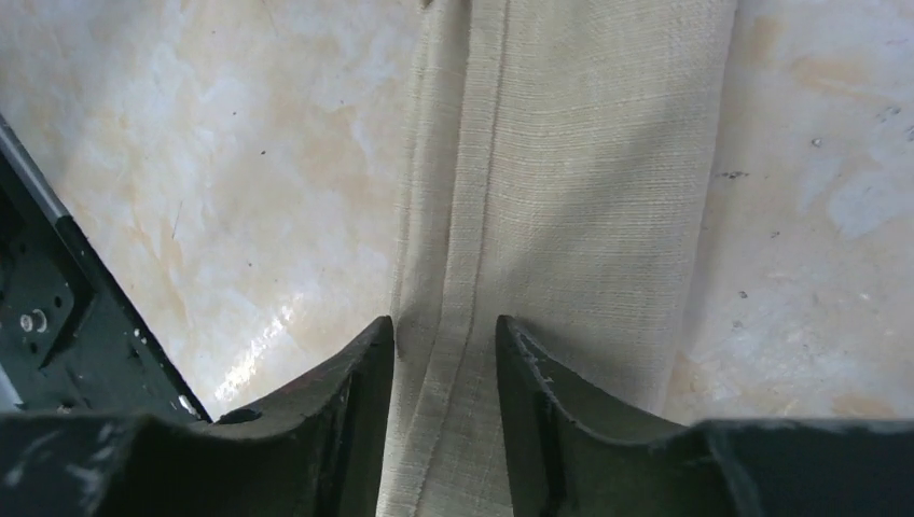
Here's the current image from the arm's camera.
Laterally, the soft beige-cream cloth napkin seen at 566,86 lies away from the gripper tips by 3.7 centimeters to the right.
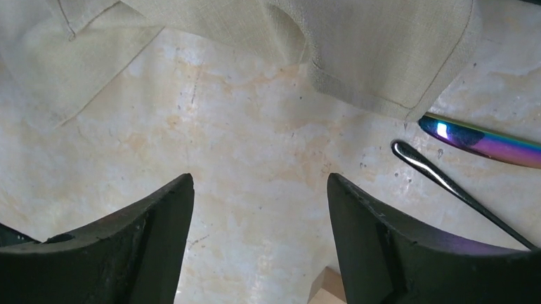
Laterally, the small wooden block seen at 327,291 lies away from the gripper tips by 4.9 centimeters to the right.
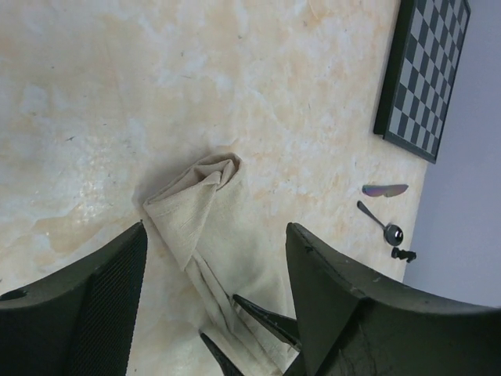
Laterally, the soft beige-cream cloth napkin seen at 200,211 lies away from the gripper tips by 1.2 centimeters to the left.
